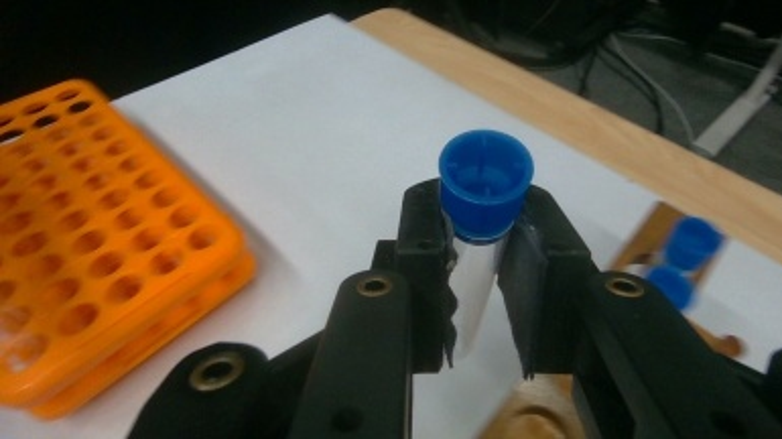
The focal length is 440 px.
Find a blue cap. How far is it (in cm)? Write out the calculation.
Pixel: (486, 159)
Opposite edges: (486, 131), (486, 240)
Size in the image = 240 − 131 = 109 px
Physical size ≈ 2.1 cm
Depth = focal length × physical size ÷ size in the image = 440 × 2.1 ÷ 109 = 8.5 cm
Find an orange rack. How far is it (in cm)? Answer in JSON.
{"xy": [126, 257], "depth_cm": 24.0}
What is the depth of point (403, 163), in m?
0.364
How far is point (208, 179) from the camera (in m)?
0.349
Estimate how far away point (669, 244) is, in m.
0.163
